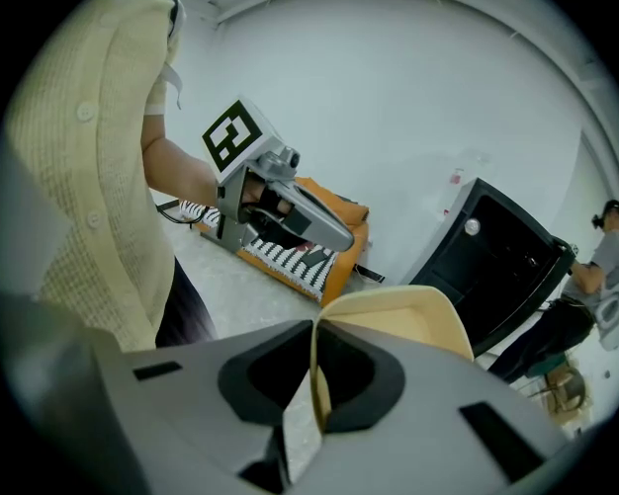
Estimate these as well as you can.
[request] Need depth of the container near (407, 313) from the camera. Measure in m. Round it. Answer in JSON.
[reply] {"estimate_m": 0.14}
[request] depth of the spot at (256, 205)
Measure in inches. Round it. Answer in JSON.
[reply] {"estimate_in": 6}
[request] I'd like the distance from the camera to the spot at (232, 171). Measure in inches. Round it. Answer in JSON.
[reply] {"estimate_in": 4}
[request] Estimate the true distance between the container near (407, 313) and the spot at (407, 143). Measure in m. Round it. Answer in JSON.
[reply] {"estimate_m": 1.13}
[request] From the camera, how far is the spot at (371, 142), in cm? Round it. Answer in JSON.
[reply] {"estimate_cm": 87}
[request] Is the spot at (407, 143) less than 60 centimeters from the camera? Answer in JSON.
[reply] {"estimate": false}
